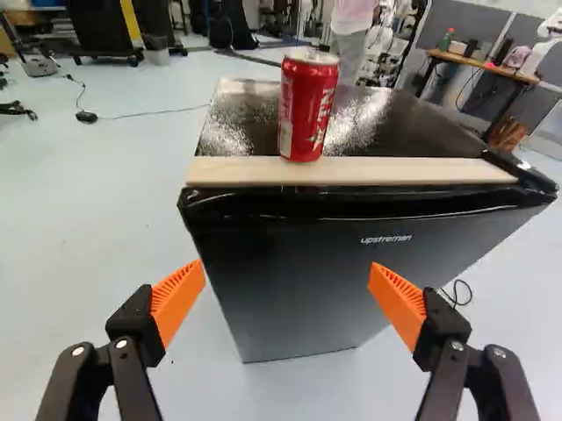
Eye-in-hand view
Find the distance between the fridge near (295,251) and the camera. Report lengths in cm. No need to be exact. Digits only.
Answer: 27
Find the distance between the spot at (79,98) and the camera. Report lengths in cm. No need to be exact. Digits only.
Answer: 222
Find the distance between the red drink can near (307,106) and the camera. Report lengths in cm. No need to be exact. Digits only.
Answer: 21
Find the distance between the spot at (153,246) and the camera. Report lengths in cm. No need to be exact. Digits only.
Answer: 105
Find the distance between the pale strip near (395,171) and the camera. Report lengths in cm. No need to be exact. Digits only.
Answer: 27
